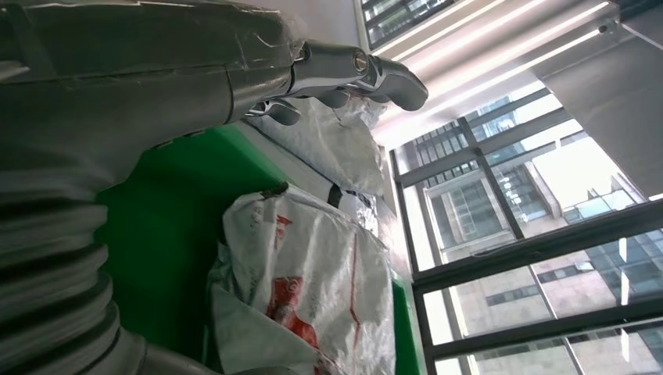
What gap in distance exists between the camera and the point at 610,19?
125.56 inches

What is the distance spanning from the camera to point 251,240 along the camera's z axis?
0.225m

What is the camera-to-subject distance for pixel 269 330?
0.195m

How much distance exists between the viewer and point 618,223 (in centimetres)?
251.8

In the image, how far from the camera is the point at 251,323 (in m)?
0.197

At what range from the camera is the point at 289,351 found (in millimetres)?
194

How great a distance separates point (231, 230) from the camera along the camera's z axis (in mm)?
229

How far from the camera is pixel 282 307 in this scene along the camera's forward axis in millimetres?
215
